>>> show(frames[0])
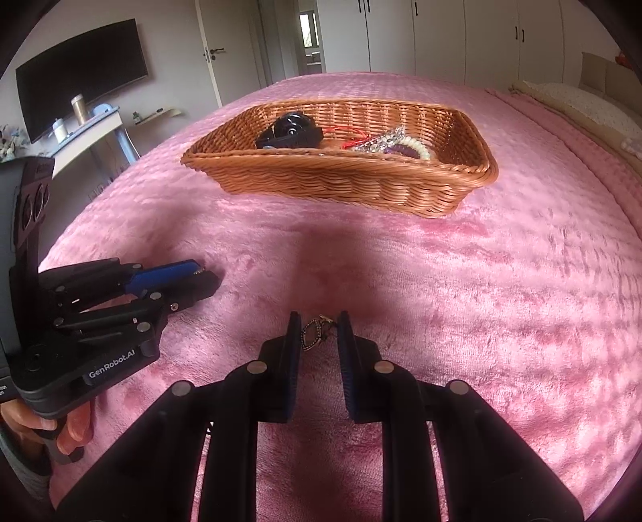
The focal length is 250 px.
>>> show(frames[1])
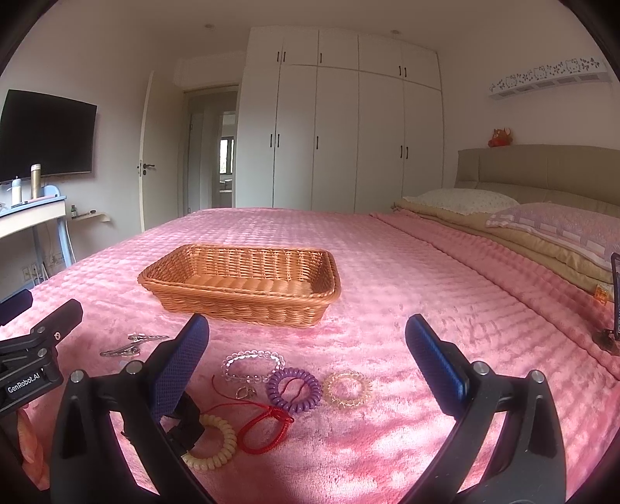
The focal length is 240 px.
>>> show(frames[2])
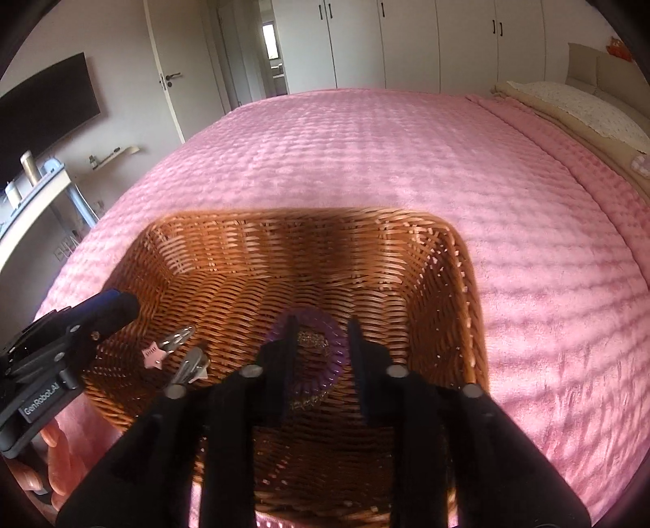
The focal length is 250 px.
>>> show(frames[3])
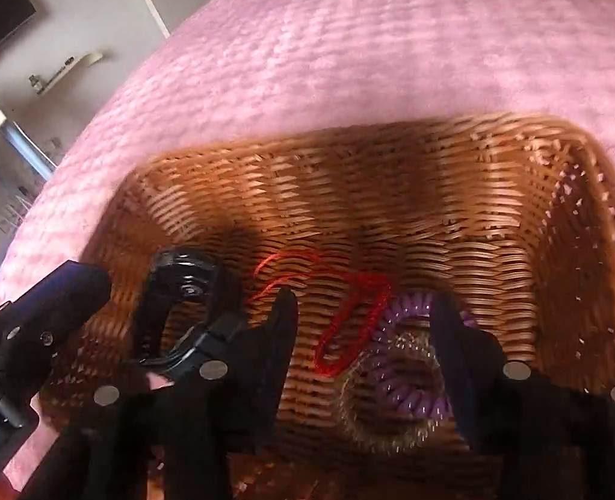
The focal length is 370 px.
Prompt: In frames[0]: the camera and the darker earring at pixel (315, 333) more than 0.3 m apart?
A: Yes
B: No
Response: B

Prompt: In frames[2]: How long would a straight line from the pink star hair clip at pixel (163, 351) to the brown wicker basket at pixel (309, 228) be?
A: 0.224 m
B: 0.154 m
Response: B

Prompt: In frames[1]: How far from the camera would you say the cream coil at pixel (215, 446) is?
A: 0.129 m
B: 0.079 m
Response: A

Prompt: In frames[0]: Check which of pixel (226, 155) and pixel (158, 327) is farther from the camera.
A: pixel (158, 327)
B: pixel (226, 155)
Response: B

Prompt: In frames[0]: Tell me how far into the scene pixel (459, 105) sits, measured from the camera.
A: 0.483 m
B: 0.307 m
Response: A

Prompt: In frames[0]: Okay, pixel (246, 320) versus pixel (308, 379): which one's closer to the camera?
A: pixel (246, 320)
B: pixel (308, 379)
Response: B

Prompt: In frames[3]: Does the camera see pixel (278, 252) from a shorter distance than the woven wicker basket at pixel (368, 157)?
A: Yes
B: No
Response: B

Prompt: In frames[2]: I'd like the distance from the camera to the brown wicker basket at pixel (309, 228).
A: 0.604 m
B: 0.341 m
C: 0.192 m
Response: C

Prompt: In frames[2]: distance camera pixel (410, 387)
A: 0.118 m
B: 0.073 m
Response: B

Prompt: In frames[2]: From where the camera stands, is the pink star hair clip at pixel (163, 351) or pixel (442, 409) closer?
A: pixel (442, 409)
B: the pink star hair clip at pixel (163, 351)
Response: A

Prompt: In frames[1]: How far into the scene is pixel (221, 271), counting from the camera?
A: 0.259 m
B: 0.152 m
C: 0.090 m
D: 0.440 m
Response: D

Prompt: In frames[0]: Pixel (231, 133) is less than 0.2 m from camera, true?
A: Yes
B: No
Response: B

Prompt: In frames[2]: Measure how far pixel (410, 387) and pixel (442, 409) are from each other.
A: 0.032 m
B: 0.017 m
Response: B

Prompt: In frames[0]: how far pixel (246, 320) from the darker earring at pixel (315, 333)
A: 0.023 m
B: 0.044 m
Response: B

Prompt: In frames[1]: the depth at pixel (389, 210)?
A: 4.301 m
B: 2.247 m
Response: B

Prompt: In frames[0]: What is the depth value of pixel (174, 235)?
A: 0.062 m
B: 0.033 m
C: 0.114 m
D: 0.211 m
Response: D

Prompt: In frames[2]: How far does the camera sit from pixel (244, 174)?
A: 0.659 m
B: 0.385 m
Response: B

